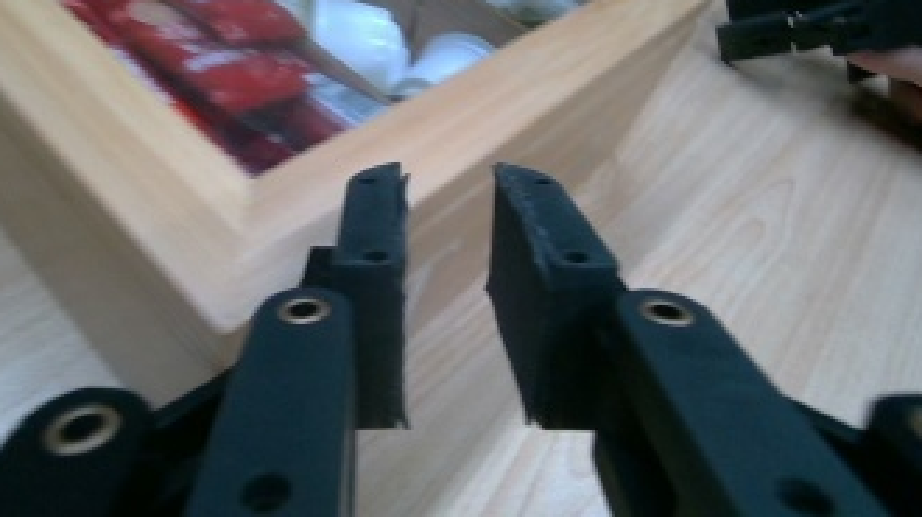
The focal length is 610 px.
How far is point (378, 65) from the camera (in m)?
0.214
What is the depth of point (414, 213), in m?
0.108
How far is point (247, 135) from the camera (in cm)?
15.0
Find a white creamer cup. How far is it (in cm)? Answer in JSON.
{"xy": [456, 48], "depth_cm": 21.8}
